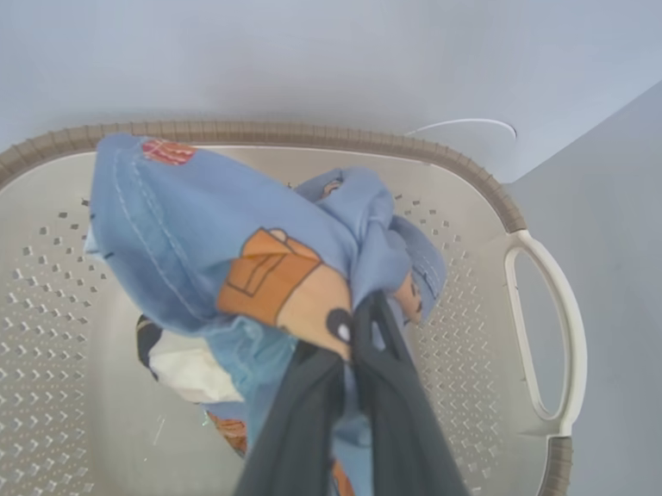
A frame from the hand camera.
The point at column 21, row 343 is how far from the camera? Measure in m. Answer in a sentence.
Looking through the camera, the point at column 21, row 343 is about 0.245 meters away.
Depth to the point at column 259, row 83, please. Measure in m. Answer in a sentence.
Seen from the camera, the point at column 259, row 83 lies at a depth of 0.182 meters.
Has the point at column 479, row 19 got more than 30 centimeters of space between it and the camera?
No
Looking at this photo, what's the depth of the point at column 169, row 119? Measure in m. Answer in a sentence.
The point at column 169, row 119 lies at roughly 0.197 meters from the camera.
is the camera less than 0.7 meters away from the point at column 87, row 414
Yes
